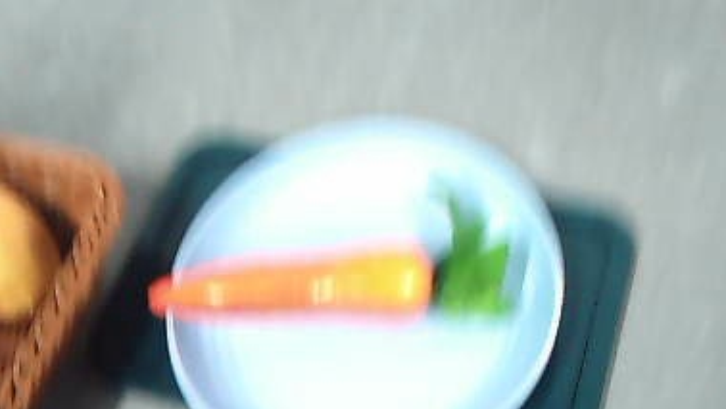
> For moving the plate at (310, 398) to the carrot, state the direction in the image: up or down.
up
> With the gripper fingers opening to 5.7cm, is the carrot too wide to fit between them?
no
